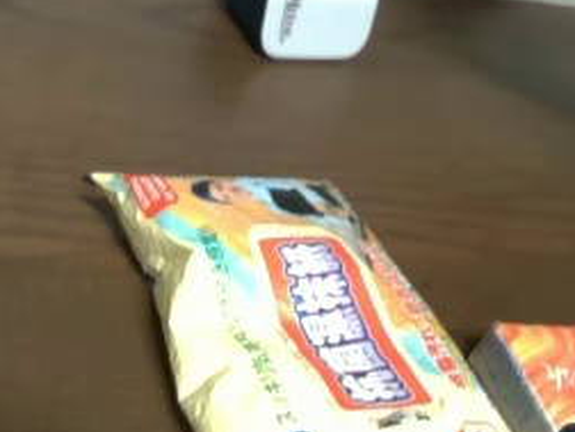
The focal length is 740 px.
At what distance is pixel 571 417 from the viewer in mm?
306

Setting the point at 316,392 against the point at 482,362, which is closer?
the point at 316,392

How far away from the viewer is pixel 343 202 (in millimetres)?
363

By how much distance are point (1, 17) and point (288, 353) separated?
31.0cm

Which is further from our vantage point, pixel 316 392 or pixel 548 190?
pixel 548 190

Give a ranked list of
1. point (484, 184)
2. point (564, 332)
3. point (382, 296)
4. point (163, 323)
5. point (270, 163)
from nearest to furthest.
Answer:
point (163, 323) → point (382, 296) → point (564, 332) → point (270, 163) → point (484, 184)

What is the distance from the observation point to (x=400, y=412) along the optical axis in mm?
272

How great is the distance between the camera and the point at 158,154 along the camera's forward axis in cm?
39.5

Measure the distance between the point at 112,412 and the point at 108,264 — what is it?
77mm

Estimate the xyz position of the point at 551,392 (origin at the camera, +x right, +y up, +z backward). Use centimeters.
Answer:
(10.3, -7.0, -31.3)

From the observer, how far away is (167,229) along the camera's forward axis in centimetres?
29.7

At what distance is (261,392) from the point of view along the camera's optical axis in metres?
0.26

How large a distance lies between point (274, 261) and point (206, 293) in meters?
0.03

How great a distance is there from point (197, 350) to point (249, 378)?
22 mm

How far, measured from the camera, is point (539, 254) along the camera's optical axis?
434 millimetres

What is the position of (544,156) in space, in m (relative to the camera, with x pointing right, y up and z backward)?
(0.169, 0.040, -0.524)

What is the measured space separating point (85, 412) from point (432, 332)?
5.58 inches

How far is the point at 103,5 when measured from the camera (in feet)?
1.65

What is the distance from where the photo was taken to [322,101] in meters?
0.49

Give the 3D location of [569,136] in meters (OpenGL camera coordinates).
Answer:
(0.198, 0.057, -0.561)

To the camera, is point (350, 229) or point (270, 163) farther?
point (270, 163)

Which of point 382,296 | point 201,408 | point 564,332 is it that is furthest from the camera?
point 564,332

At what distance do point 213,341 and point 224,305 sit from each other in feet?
0.06
